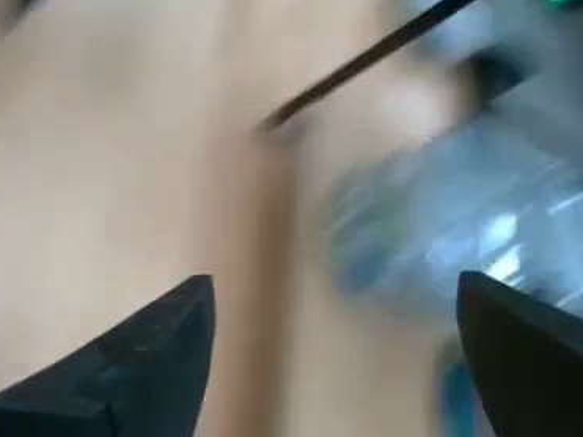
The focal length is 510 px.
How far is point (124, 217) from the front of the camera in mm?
250

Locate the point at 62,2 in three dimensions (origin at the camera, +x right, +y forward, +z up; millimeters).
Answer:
(-117, 255, 110)

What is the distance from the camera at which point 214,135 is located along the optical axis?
11.62 inches

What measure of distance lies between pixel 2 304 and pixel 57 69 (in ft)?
0.38

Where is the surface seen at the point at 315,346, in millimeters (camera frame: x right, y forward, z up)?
(11, 246, -62)

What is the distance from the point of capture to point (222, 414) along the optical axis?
0.26 meters

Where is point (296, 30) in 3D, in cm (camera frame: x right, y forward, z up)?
(0.3, 35.9, 13.2)

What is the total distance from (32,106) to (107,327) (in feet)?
0.36

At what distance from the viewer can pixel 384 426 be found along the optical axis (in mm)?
260

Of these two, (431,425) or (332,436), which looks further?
(431,425)

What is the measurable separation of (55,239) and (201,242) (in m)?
0.07

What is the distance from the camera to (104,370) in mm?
66

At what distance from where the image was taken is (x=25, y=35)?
240 mm

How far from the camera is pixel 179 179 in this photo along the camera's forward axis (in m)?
0.27

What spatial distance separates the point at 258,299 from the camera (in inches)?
11.32

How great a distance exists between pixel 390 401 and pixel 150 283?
13.7 cm

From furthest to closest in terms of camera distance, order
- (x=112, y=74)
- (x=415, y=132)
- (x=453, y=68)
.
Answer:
(x=453, y=68)
(x=415, y=132)
(x=112, y=74)

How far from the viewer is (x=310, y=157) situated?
334mm

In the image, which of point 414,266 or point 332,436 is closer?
point 332,436

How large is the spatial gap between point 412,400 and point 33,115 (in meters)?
0.24

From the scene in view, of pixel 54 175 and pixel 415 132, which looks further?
pixel 415 132

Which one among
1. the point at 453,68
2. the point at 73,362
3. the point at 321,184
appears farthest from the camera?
the point at 453,68

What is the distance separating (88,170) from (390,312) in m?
0.17
